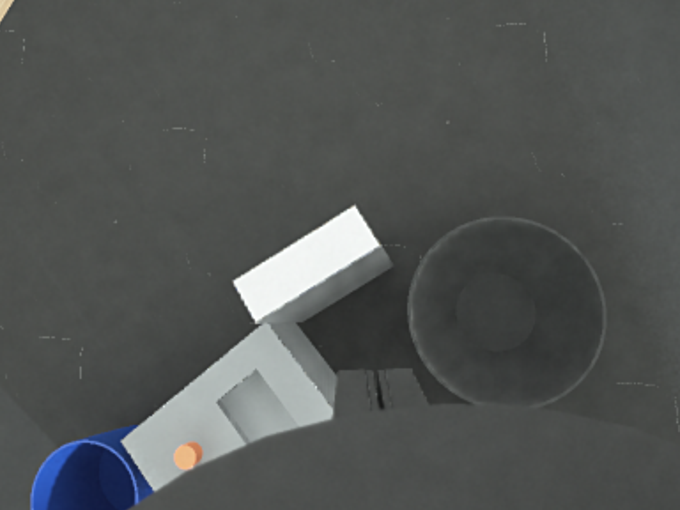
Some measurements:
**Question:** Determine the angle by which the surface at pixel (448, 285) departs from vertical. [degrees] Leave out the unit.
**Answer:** 41

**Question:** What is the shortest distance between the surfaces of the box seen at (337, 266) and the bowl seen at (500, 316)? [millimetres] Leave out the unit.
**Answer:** 15

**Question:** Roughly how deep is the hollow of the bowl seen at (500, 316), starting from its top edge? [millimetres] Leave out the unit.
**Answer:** 48

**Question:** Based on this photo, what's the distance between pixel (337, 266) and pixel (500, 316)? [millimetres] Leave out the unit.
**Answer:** 146

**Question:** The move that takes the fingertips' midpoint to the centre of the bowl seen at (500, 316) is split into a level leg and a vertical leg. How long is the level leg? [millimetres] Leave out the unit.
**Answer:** 54

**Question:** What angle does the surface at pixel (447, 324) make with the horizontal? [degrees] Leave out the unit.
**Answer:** 47

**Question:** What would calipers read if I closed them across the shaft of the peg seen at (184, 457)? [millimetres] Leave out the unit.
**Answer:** 11

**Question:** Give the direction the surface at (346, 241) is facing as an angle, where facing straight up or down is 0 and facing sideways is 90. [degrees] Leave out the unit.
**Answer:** 0

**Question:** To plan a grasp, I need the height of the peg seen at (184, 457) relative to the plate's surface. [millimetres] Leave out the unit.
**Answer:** 11

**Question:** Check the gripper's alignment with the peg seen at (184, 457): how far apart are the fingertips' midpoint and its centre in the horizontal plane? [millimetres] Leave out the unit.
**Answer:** 121

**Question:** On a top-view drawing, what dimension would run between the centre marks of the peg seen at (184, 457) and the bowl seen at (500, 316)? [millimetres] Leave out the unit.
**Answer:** 176

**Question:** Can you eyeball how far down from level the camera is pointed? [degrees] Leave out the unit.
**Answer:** 81

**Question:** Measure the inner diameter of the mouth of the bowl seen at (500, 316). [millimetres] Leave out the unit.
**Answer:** 97

